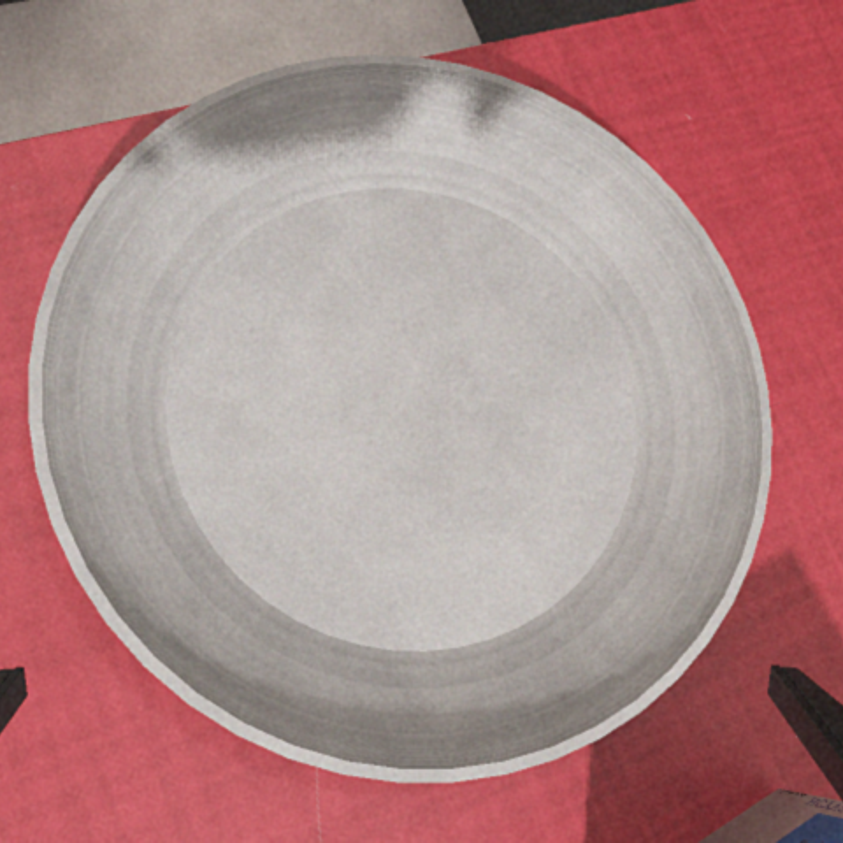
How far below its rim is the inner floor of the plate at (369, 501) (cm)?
3.1 cm
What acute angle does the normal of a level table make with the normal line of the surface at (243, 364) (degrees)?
0 degrees
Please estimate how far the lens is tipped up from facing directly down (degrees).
20 degrees
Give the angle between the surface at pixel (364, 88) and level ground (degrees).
47 degrees
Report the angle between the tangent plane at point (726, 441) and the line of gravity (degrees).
48 degrees
